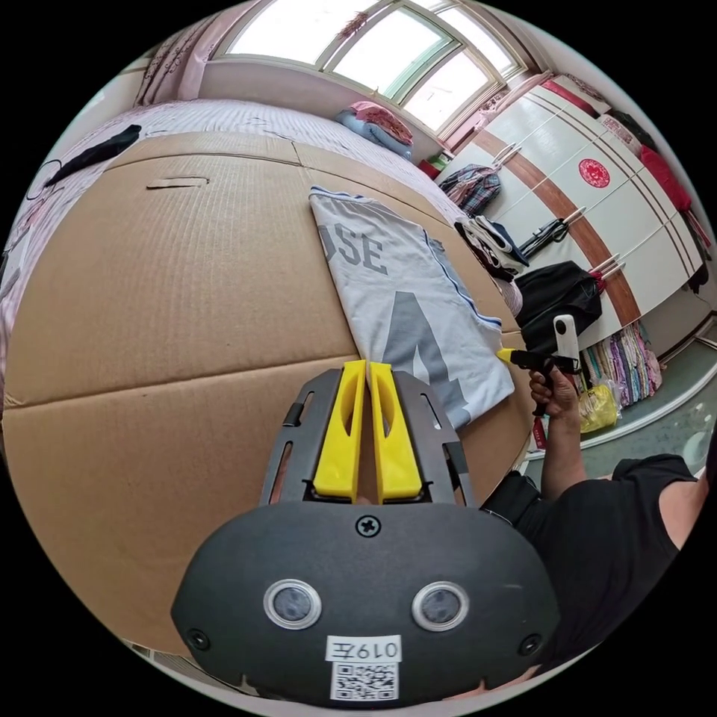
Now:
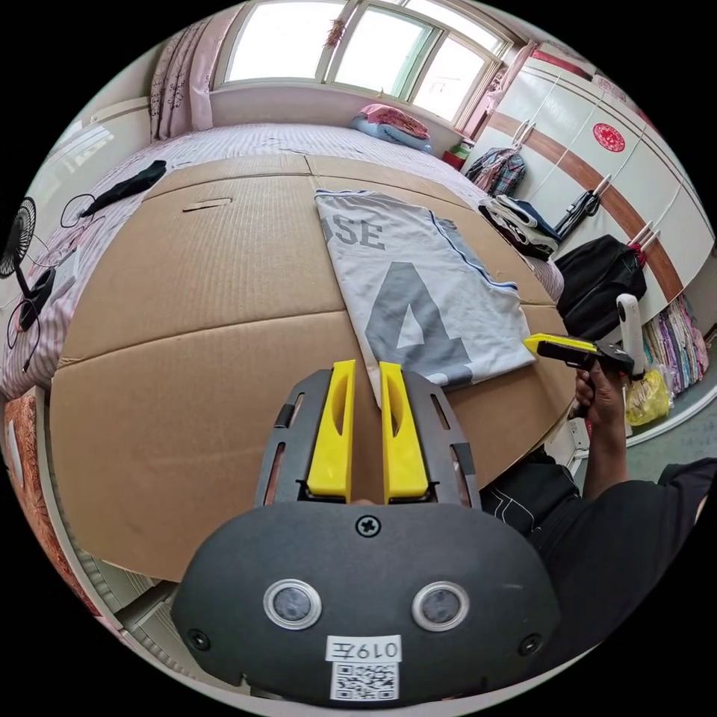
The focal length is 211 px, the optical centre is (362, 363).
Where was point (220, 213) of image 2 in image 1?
[193, 197]
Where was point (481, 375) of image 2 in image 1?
[476, 416]
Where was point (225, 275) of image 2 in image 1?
[199, 292]
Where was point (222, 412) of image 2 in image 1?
[228, 502]
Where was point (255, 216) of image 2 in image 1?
[236, 207]
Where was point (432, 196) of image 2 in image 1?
[415, 207]
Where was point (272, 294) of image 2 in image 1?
[269, 329]
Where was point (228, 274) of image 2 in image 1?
[204, 291]
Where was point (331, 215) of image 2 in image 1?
[333, 223]
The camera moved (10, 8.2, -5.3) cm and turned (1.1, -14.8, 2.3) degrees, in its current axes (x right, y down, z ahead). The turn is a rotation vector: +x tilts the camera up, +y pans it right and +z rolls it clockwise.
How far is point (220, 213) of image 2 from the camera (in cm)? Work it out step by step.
In image 1: (193, 197)
Lens distortion: too large to triangulate
Estimated depth ~ 40.2 cm
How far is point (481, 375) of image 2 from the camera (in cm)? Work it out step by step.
In image 1: (476, 416)
Lens distortion: too large to triangulate
Estimated depth ~ 37.2 cm
